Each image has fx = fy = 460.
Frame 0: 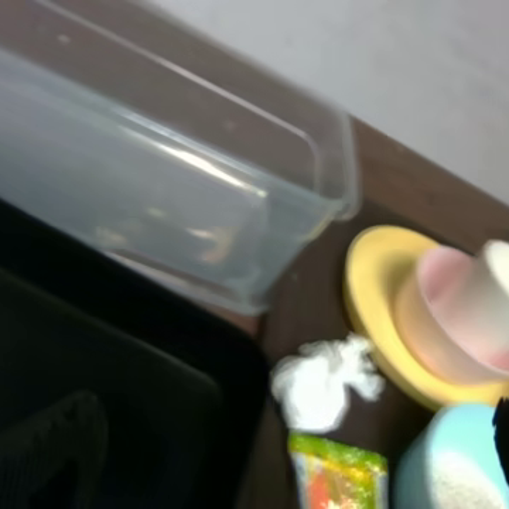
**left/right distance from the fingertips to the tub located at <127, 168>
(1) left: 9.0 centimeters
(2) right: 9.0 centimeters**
(1) left: 9.0 centimeters

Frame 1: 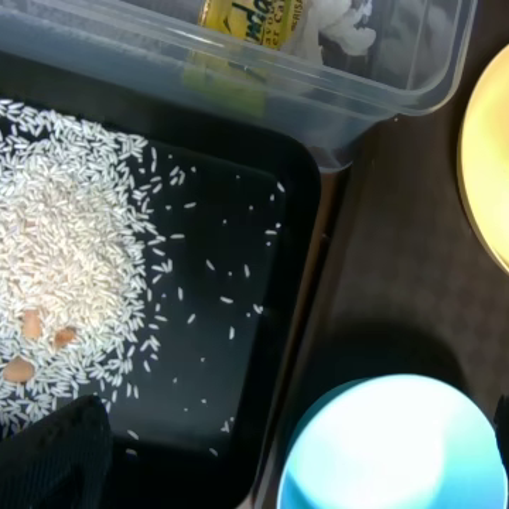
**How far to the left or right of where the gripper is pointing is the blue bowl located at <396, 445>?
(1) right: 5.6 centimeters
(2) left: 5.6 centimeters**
(1) right: 5.6 centimeters

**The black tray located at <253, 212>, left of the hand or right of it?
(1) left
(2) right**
(1) left

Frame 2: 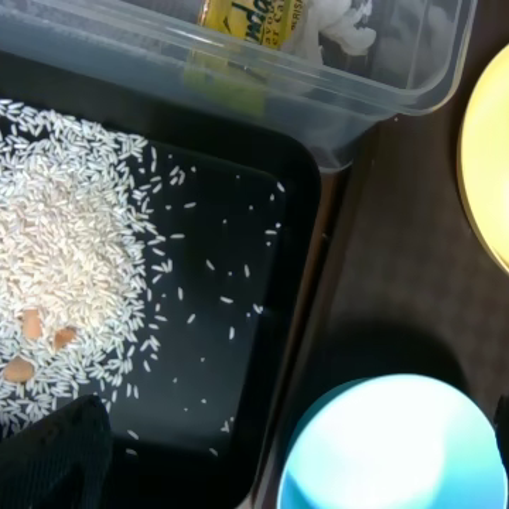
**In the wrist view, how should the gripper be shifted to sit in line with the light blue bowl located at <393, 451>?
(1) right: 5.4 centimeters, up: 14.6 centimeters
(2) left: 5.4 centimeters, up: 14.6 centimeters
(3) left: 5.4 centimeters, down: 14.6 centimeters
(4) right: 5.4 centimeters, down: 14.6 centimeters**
(4) right: 5.4 centimeters, down: 14.6 centimeters

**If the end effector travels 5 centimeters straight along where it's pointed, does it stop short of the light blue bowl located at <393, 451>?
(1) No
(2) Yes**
(2) Yes

